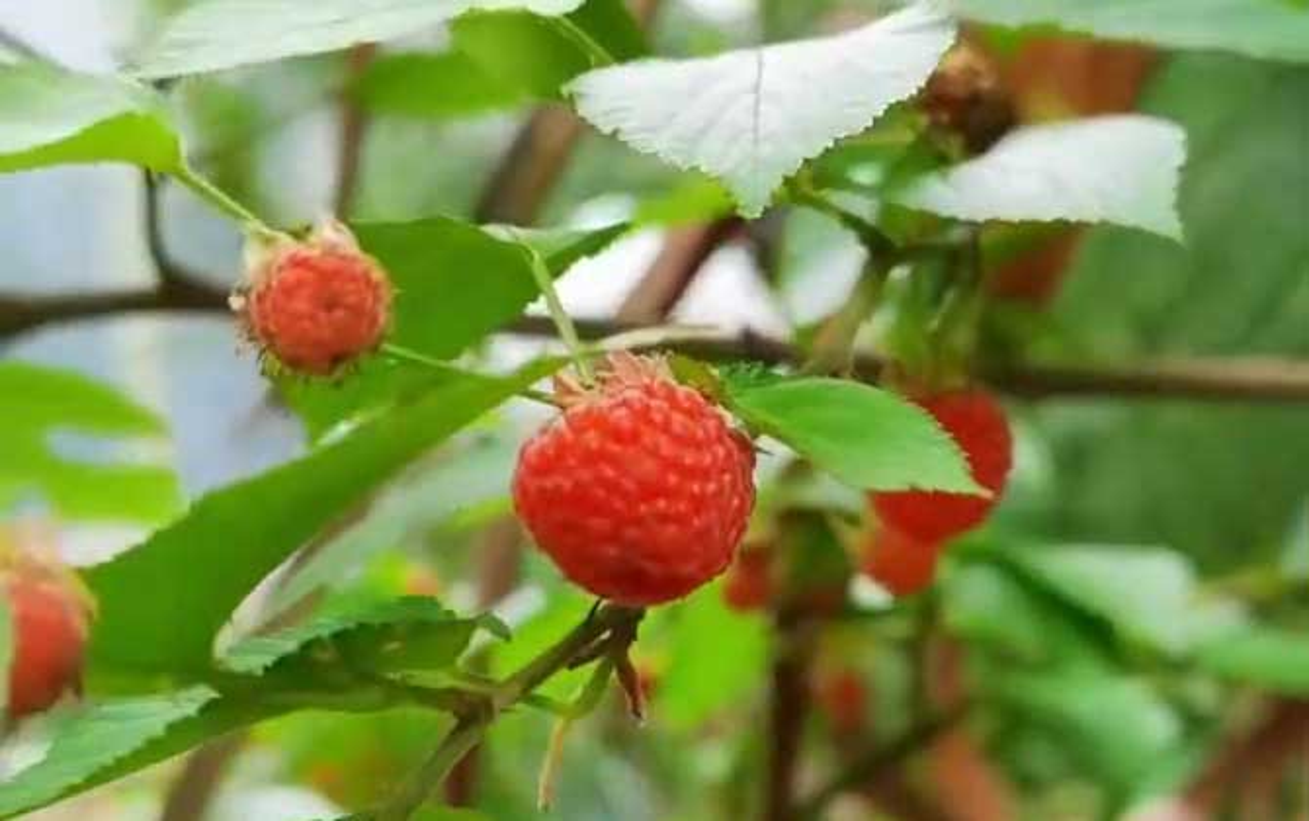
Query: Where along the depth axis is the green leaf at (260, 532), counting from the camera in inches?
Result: The camera is 11.6 inches from the green leaf at (260, 532).
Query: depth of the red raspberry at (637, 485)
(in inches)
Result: Maybe 11.1 inches.
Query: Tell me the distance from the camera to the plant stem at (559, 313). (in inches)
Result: The plant stem at (559, 313) sits about 12.0 inches away.
